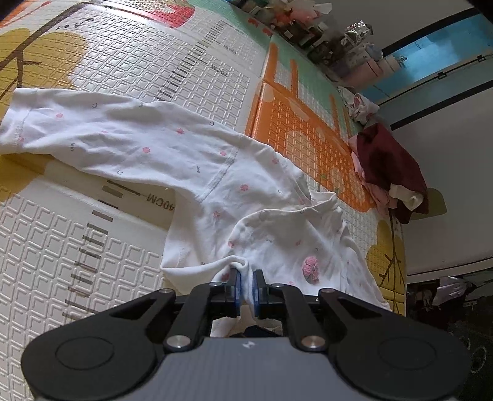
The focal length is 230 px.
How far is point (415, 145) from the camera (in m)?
1.395
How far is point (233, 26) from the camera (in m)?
0.368
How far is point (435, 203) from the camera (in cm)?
107.3
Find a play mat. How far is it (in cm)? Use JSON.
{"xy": [92, 246], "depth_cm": 14.9}
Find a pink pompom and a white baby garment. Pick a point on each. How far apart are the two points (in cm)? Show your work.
Pink pompom: pixel (311, 269), depth: about 27.1 cm
White baby garment: pixel (215, 172), depth: about 22.5 cm
Offset across the image: about 15.4 cm
Depth offset = 27.1 - 22.5 = 4.6 cm
Total distance = sqrt(offset across the image^2 + depth offset^2) = sqrt(15.4^2 + 4.6^2) = 16.1 cm
